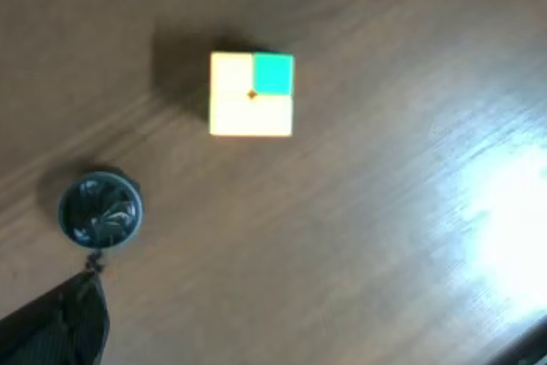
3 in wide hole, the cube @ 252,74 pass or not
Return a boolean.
true
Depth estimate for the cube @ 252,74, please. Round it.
12 in
